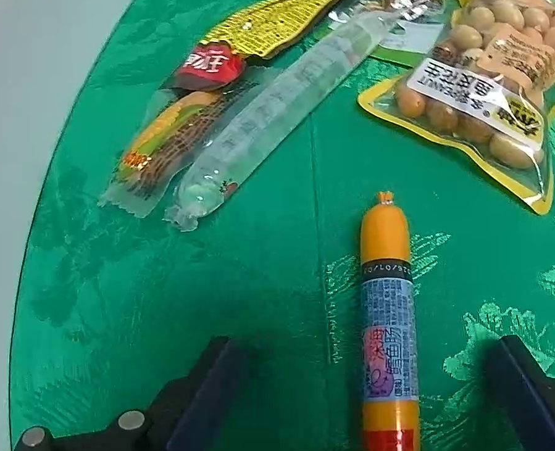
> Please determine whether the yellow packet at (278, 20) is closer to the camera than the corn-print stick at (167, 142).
no
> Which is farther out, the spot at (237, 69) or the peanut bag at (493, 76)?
spot at (237, 69)
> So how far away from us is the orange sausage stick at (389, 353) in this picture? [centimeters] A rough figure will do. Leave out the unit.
10
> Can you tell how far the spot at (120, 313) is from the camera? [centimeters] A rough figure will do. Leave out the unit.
14
